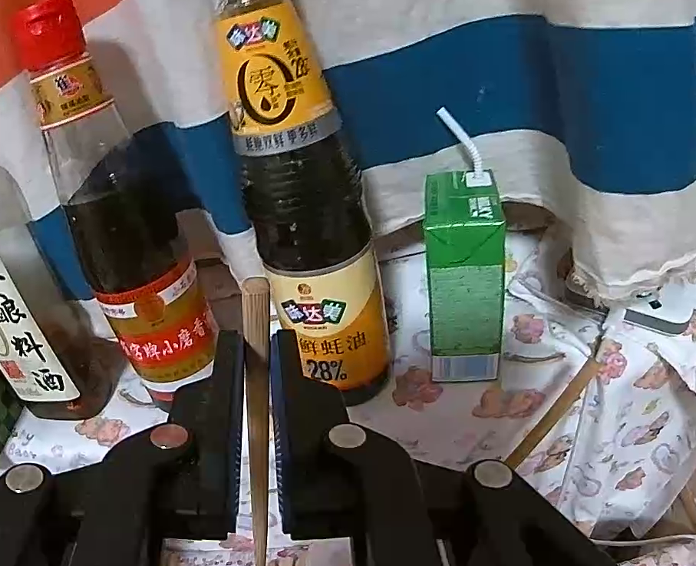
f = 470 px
Work out how far the surface at (146, 496) is from the camera's viewpoint. 61 millimeters.
Report the depth value at the surface at (387, 44). 216 millimeters.
does the surface at (51, 34) exceed 370 millimeters in distance from the camera No.
From where the camera stands, is the surface at (60, 243) or the surface at (131, 2) closer? The surface at (131, 2).
Is the surface at (18, 59) in excess of 290 millimeters from the lens? No.
How far away from the viewer does the surface at (431, 0) sit? 207 millimeters.
How much is the distance from the surface at (18, 59) to the surface at (131, 2)? 76 millimeters.
